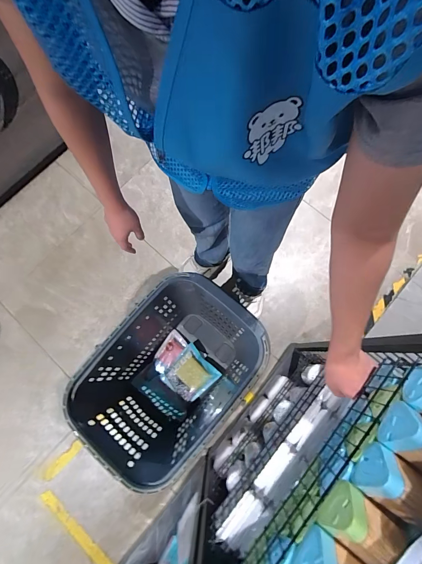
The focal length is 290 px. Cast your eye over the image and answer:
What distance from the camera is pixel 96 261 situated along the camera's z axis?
50.21 inches

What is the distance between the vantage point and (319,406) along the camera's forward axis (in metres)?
0.56

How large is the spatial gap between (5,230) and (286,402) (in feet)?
4.51

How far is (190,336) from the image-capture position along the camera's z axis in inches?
44.77

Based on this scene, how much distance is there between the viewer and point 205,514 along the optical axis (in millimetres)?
644

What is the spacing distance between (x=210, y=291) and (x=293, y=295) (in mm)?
572

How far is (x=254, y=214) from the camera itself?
1.929 feet

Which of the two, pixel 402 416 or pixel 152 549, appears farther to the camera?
pixel 152 549

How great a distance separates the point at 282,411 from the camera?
71.7 centimetres

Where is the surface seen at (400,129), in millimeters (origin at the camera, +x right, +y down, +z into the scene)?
(109, -87, 169)

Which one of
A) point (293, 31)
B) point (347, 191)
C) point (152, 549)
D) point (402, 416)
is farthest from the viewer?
point (152, 549)

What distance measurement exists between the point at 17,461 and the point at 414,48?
148.2 cm

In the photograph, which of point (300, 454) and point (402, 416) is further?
point (300, 454)

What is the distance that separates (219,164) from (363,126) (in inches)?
4.61

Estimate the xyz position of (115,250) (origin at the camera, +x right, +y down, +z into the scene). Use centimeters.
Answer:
(-42.6, -14.2, 131.2)

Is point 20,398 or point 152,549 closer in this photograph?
point 152,549

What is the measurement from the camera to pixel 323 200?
1.31 m

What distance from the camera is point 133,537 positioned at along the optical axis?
104.3 centimetres

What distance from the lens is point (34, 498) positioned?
114.2 cm

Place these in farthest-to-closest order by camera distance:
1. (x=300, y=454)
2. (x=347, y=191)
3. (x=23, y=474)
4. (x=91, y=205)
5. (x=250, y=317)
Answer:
(x=91, y=205) > (x=23, y=474) > (x=250, y=317) > (x=300, y=454) > (x=347, y=191)

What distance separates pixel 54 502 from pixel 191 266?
1018 millimetres

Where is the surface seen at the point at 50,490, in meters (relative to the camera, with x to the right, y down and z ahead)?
(-0.604, 0.784, 1.108)

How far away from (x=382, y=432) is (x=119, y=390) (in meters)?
0.86
